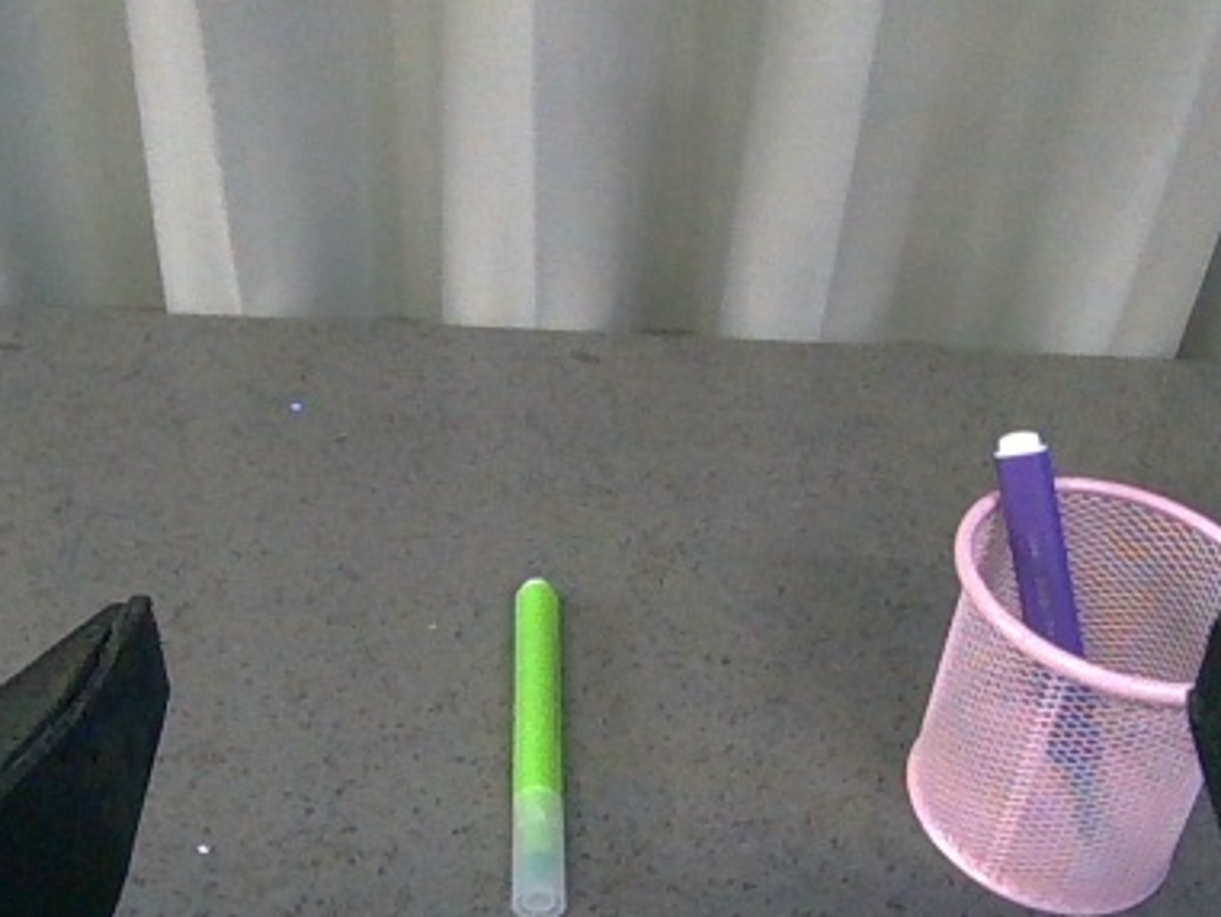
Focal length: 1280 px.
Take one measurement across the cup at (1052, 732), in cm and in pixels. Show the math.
Real span ≈ 12.9 cm
Edge pixels: (980, 884), (1164, 499)
Span in pixels = √((1164 − 980)² + (884 − 499)²) = 427 px
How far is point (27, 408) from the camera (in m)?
0.584
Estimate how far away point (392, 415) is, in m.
0.591
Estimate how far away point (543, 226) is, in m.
0.622
